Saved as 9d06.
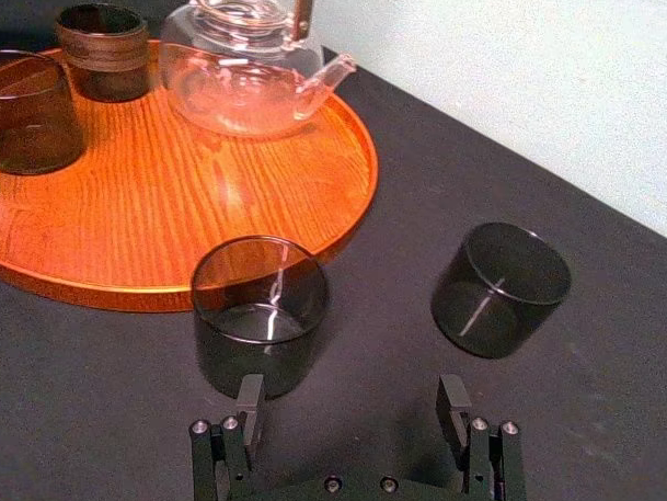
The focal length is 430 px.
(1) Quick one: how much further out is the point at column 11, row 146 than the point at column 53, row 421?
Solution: 9 centimetres
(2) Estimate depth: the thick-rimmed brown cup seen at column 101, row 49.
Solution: 35 centimetres
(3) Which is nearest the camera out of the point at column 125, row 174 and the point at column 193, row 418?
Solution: The point at column 193, row 418
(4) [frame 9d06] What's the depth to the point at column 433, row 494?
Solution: 12 centimetres
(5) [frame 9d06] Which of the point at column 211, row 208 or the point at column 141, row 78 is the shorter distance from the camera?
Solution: The point at column 211, row 208
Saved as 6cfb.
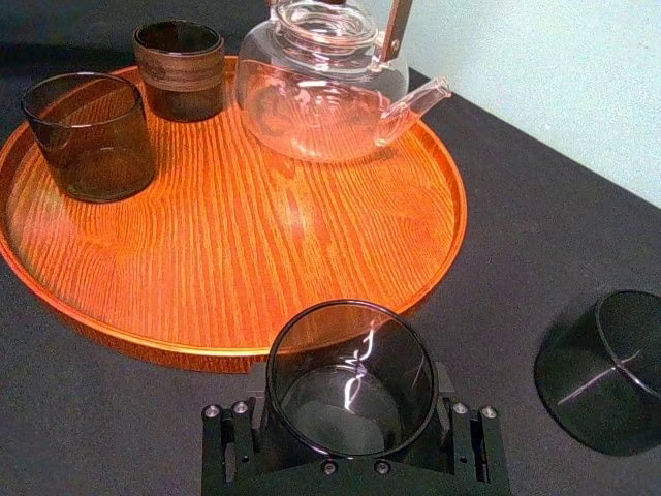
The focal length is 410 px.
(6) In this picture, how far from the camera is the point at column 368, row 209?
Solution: 30 centimetres
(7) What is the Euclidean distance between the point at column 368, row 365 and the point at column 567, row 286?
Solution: 17 centimetres
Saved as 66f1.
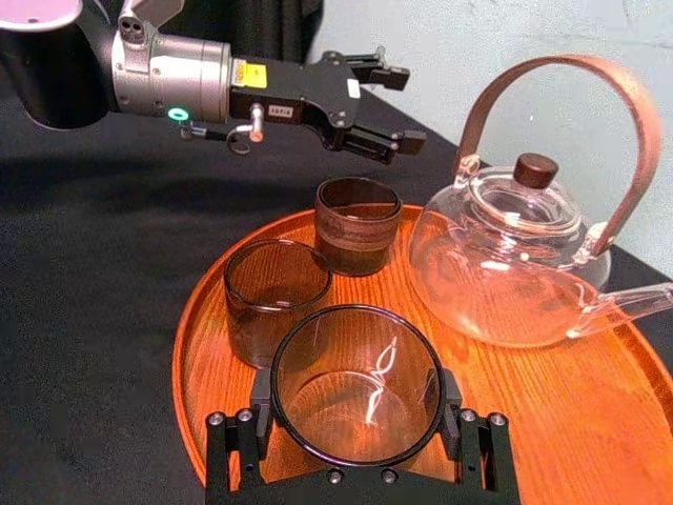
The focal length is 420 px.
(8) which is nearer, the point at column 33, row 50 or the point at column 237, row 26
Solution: The point at column 33, row 50
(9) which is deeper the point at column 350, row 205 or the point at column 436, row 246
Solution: The point at column 350, row 205
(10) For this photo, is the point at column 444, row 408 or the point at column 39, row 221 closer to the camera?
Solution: The point at column 444, row 408
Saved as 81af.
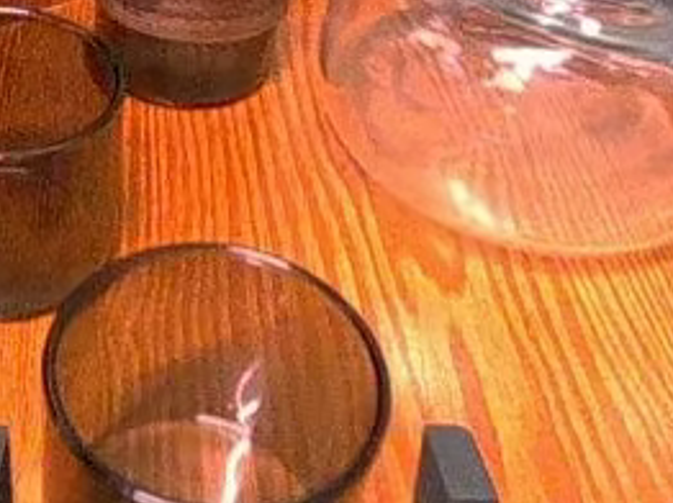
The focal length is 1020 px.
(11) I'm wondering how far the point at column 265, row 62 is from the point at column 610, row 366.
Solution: 15 centimetres
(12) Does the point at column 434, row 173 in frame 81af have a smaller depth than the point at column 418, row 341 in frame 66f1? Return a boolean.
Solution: False
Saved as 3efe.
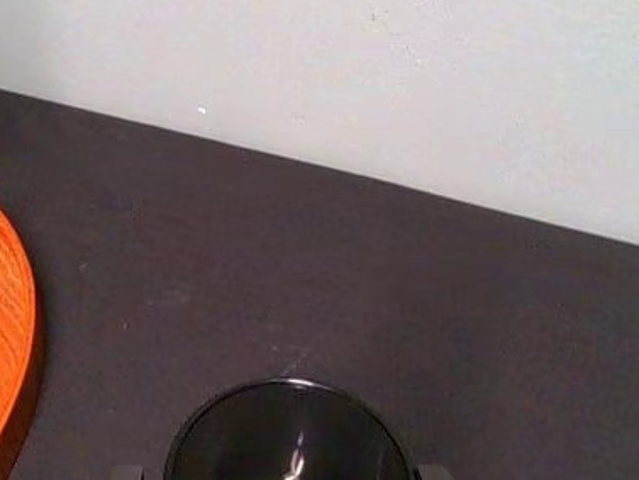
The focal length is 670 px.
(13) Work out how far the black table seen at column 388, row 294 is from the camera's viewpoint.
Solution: 32 centimetres
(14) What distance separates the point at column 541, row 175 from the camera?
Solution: 36 centimetres
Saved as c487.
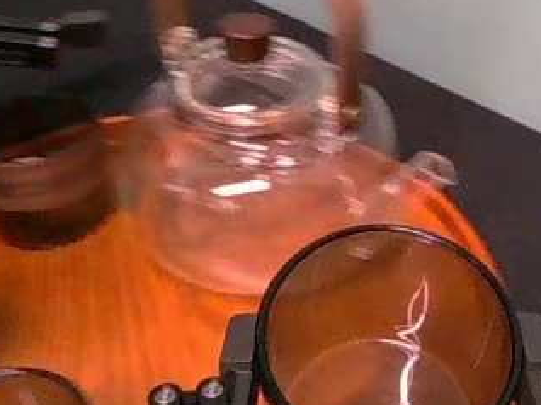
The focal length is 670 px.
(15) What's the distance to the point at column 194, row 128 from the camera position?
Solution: 32 centimetres
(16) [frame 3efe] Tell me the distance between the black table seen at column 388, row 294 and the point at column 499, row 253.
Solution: 7 centimetres
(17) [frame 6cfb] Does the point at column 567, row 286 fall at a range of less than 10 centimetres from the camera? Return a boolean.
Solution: False
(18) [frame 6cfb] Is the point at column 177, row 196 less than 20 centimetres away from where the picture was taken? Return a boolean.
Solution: False
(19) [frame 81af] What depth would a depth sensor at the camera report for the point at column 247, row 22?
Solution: 33 centimetres
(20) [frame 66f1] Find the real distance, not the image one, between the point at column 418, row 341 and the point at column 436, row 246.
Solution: 13 centimetres
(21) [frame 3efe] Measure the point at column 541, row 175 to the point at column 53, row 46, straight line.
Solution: 31 centimetres
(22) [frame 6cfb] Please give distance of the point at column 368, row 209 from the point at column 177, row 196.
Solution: 14 centimetres
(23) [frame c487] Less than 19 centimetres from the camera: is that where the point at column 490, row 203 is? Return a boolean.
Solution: False
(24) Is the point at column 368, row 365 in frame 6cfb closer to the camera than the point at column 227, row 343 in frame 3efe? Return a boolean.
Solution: True
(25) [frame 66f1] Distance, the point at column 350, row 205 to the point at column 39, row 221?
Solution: 29 centimetres
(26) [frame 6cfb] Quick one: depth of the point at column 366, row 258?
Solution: 27 centimetres
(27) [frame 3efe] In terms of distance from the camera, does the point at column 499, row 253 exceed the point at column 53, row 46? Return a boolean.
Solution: False
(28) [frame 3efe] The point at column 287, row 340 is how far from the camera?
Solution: 29 centimetres
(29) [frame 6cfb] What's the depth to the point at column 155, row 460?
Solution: 18 centimetres
